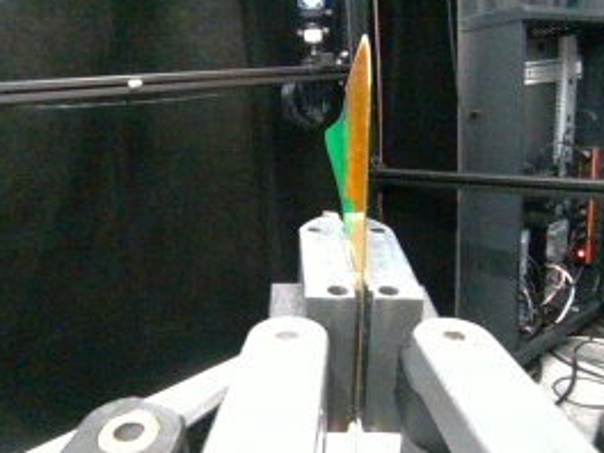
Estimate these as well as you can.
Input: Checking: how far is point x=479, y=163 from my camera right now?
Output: 1.526 meters or so.
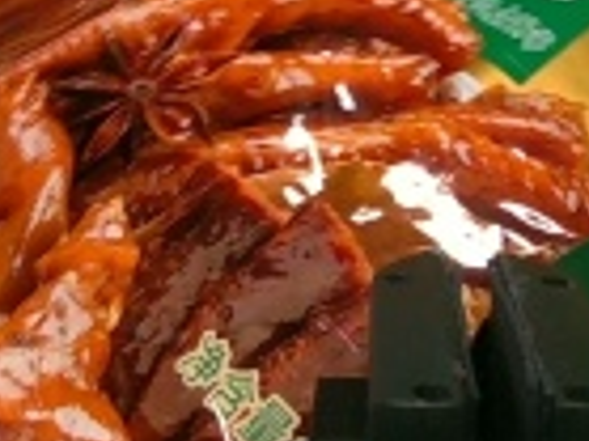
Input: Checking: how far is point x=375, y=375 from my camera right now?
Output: 0.080 meters or so.
